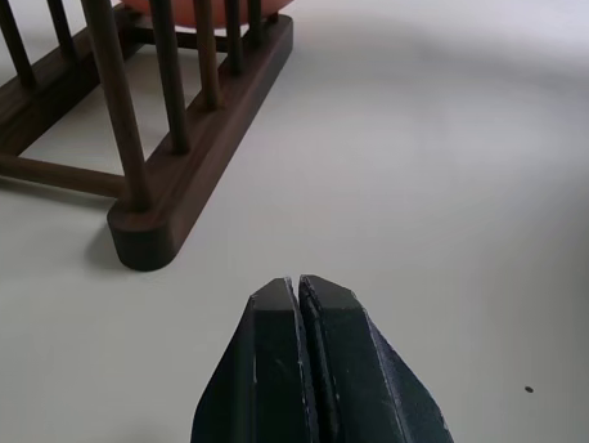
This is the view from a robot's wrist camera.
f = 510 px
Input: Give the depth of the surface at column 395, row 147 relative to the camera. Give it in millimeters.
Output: 260 millimeters.
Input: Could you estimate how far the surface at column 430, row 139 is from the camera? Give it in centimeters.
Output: 26.8 centimeters.
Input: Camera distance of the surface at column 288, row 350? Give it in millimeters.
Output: 70 millimeters.
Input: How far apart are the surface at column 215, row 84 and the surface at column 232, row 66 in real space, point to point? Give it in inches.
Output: 1.5 inches.
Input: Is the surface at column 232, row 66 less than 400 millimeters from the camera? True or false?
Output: True.
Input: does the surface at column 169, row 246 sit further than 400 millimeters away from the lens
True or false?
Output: False.
